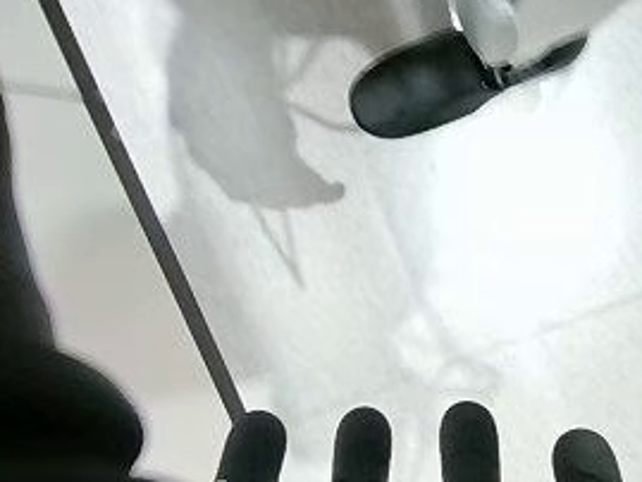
| line length the surface at 196,273 to the surface at 313,108 | 0.17 m |
| viewer distance to the surface at 342,242 | 0.60 m |
| the surface at 373,127 depth | 0.56 m |
| Euclidean distance the surface at 342,242 to the surface at 616,201 | 0.23 m |
| camera-to-surface at 196,273 distance | 0.61 m |
| the surface at 533,464 distance from lens | 0.61 m |
